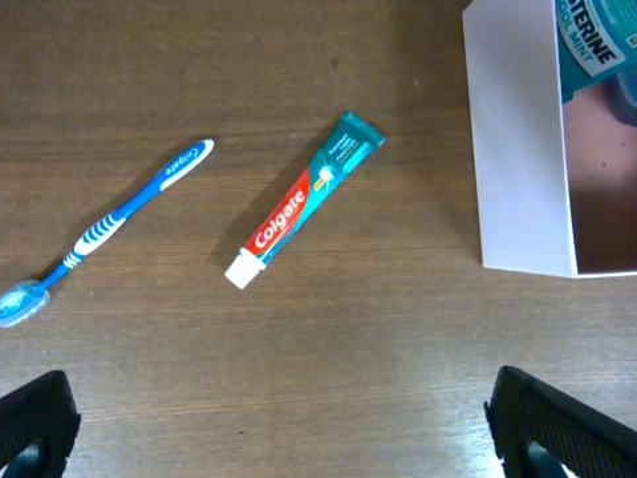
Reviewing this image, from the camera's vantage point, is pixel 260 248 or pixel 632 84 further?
pixel 632 84

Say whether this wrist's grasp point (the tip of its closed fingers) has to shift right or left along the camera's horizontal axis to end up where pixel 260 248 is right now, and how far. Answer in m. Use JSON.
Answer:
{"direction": "left", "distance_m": 0.030}

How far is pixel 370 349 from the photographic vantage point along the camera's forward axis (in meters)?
0.315

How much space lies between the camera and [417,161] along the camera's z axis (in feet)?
1.051

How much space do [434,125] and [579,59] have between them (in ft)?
0.311

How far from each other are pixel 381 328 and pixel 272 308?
0.080 metres

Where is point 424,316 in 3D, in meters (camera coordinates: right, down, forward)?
(0.076, 0.057, 0.321)

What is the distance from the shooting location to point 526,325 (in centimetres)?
33.2

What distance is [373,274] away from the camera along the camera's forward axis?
315mm

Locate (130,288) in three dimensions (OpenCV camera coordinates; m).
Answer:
(-0.131, 0.035, 0.290)

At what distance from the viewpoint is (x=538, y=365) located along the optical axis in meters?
0.334

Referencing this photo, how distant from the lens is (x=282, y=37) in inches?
12.05

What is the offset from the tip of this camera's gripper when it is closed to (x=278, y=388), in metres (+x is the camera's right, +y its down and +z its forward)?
(-0.021, 0.072, 0.210)

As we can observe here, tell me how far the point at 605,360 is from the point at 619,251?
8.3 cm

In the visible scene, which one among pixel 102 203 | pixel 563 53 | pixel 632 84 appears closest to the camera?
pixel 563 53

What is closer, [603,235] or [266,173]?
[266,173]

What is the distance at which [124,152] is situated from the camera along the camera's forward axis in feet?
0.948

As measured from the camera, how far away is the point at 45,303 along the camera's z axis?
28.0 cm

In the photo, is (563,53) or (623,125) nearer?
(563,53)

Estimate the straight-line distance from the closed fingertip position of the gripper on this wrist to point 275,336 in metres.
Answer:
0.214

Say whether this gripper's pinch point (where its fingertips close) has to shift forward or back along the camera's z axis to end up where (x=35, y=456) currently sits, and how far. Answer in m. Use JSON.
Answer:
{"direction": "back", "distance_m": 0.017}

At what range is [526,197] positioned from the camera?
267 mm

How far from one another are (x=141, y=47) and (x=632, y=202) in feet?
1.246

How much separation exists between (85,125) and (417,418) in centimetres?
31.5

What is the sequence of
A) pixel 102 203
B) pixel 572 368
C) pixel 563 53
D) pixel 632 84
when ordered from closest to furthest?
1. pixel 563 53
2. pixel 102 203
3. pixel 632 84
4. pixel 572 368

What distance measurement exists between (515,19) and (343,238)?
171 mm

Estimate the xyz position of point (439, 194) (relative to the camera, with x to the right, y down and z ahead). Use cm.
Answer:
(8.8, -3.3, 32.3)
